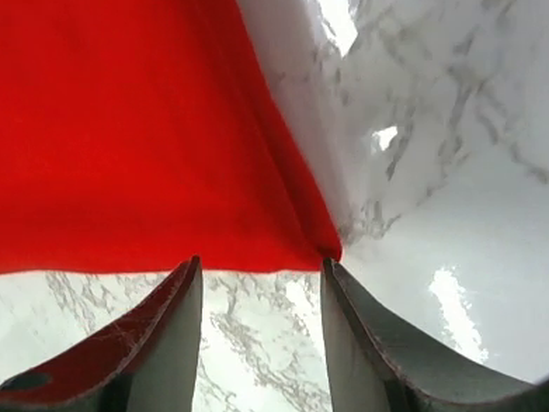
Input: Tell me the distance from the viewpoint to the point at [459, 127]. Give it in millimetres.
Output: 136 millimetres.
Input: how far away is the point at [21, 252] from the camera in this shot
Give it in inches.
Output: 9.5 inches or so.
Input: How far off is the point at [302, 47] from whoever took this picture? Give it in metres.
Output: 0.140 metres, roughly.
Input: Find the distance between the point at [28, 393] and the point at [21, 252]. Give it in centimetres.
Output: My estimate is 19.4 centimetres.
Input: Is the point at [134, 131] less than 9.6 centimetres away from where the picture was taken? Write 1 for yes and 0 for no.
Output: 0
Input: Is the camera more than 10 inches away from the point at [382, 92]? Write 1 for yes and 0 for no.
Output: 0
